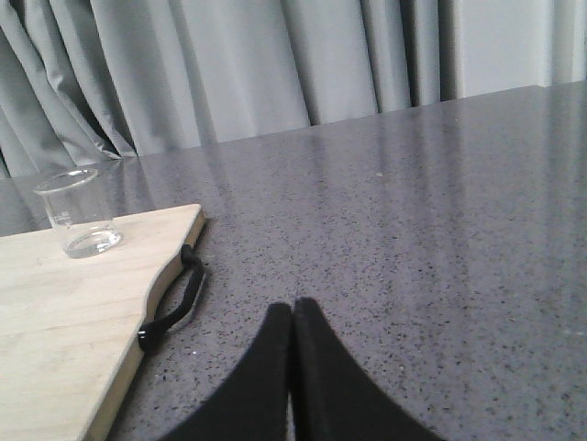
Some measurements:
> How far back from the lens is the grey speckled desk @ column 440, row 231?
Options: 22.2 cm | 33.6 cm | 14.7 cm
33.6 cm
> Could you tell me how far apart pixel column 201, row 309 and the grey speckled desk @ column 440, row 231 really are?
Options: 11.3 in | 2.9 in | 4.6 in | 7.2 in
7.2 in
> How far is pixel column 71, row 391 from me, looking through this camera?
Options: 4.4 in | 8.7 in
8.7 in
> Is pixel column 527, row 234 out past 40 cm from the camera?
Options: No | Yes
No
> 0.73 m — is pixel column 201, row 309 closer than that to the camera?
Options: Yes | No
Yes
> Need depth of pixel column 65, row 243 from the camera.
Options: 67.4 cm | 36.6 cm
36.6 cm
